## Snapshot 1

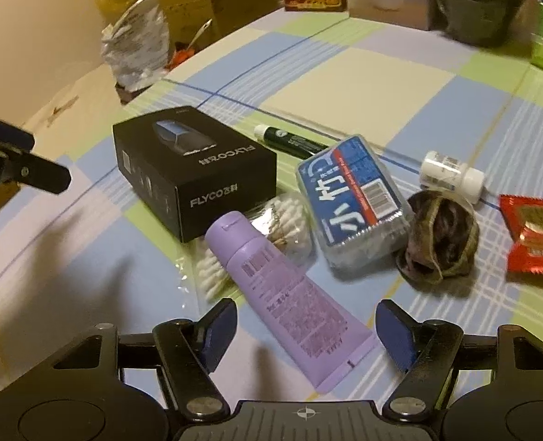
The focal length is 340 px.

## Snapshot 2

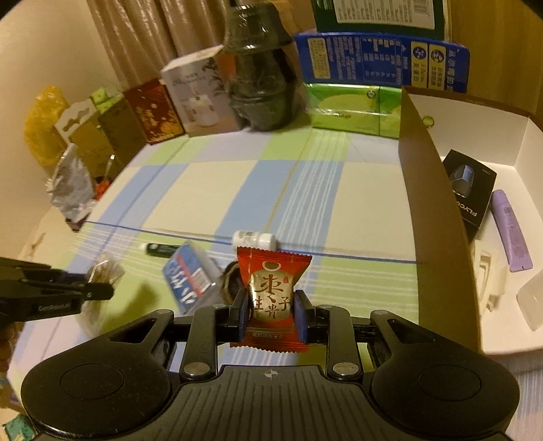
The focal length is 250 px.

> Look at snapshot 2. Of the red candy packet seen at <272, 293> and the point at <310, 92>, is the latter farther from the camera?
Yes.
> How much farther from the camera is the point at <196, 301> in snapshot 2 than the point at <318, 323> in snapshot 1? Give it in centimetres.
5.9 centimetres.
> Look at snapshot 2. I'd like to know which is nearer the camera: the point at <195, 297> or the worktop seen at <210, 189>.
The point at <195, 297>.
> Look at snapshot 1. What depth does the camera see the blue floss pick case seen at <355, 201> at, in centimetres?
20.1 centimetres.
